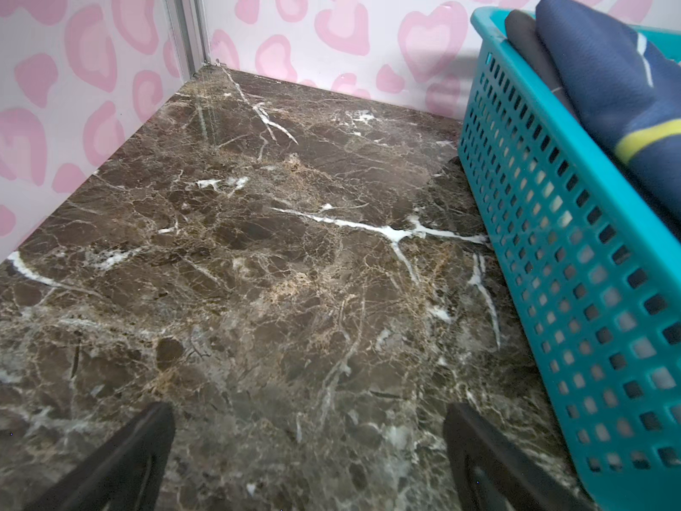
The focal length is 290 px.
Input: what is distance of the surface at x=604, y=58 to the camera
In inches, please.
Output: 6.3 inches from the camera.
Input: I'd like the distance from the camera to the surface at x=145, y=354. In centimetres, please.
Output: Roughly 15.4 centimetres.
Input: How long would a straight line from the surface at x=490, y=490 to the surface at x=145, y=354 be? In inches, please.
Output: Straight line: 6.7 inches.
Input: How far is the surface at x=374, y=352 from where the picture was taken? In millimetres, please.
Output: The surface at x=374, y=352 sits about 180 millimetres away.
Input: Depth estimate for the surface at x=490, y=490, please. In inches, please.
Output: It's roughly 3.4 inches from the lens.
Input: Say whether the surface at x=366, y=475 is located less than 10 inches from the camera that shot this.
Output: yes
